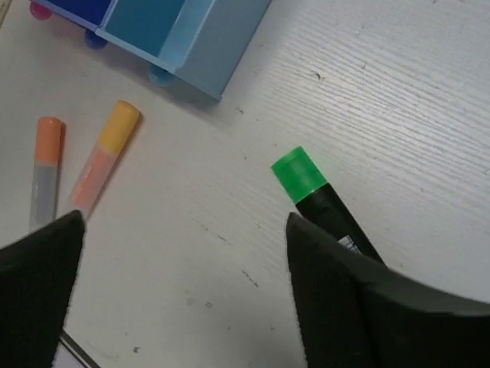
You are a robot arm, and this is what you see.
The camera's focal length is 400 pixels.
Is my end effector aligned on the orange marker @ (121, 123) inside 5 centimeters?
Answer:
Nope
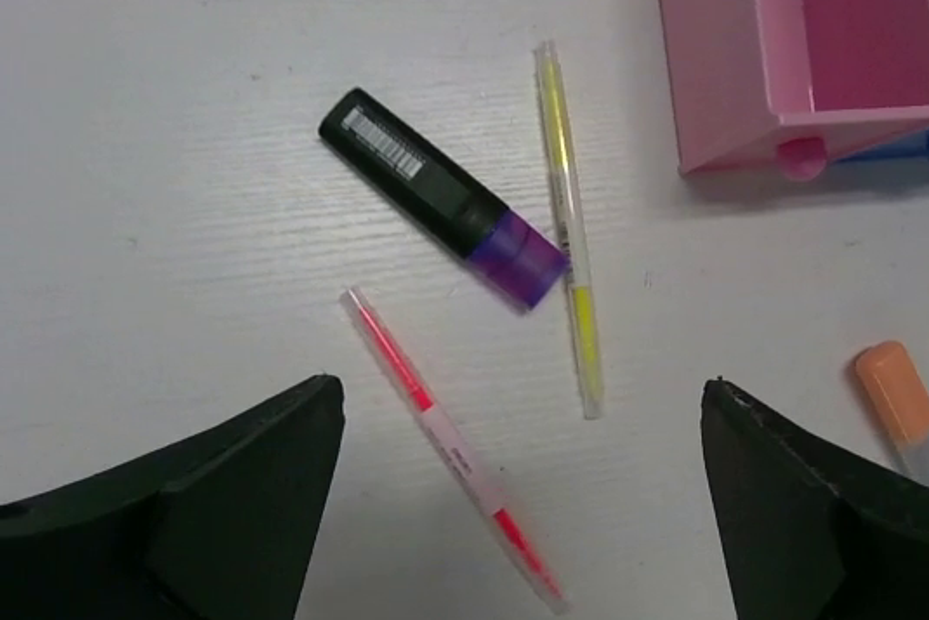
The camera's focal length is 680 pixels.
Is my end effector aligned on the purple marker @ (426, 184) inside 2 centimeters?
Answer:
Nope
